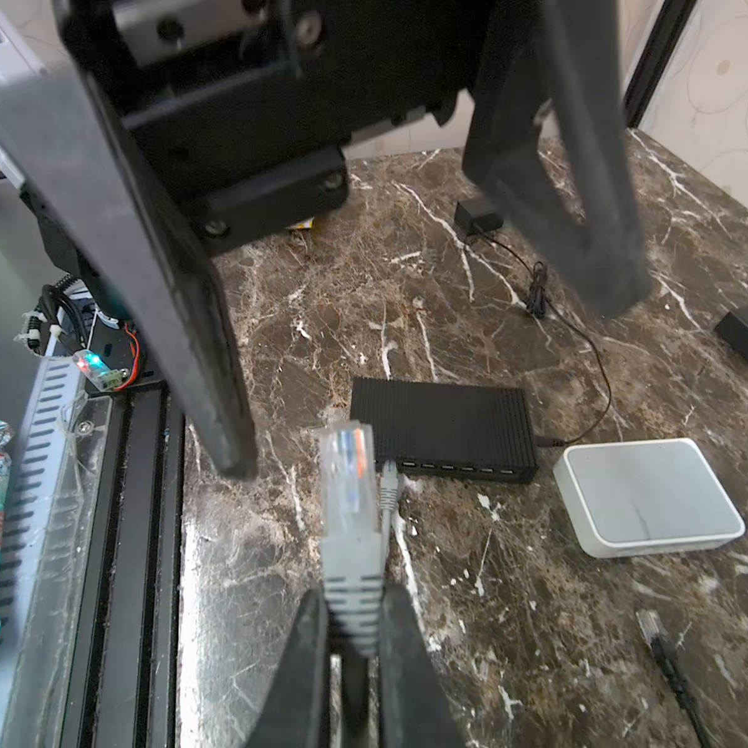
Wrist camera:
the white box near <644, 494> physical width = 76 millimeters
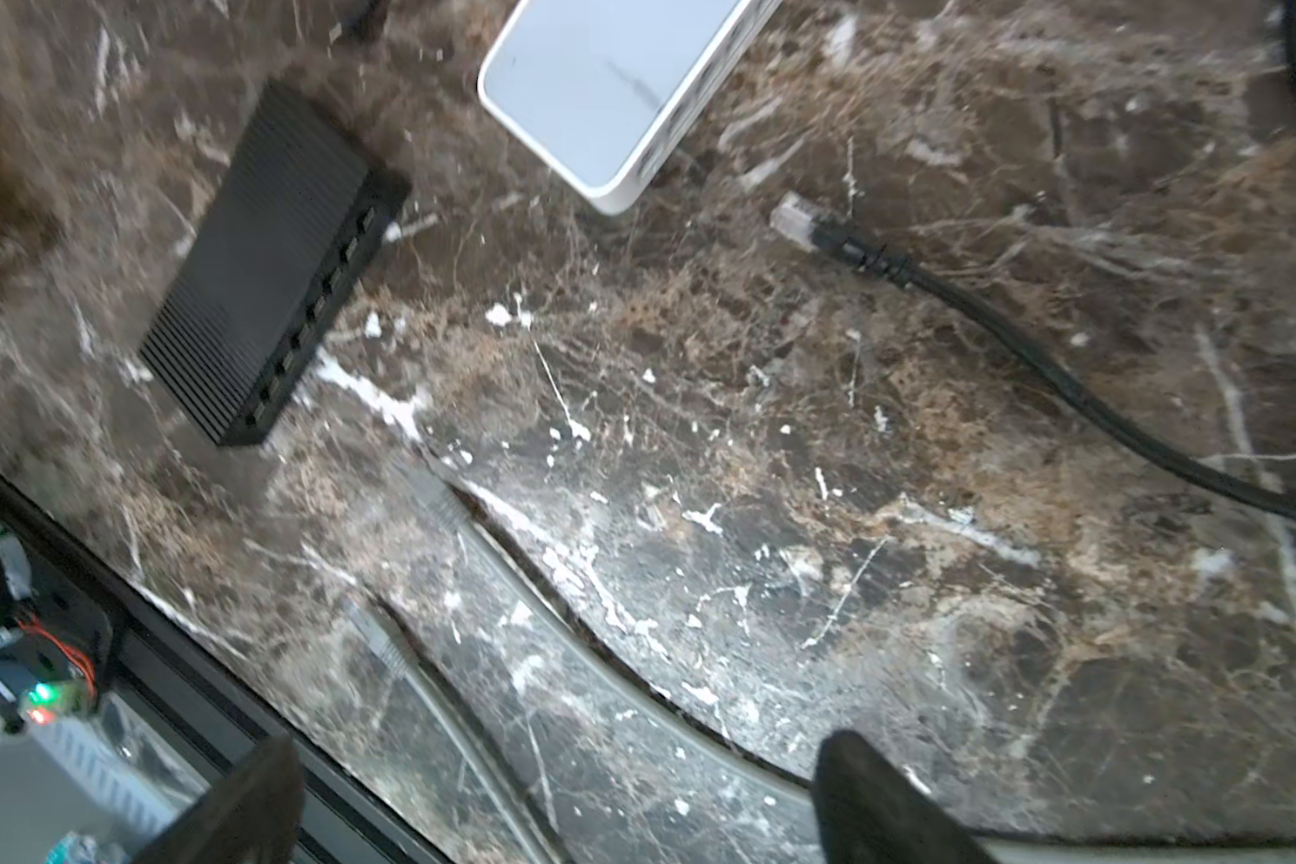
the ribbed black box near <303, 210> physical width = 71 millimeters
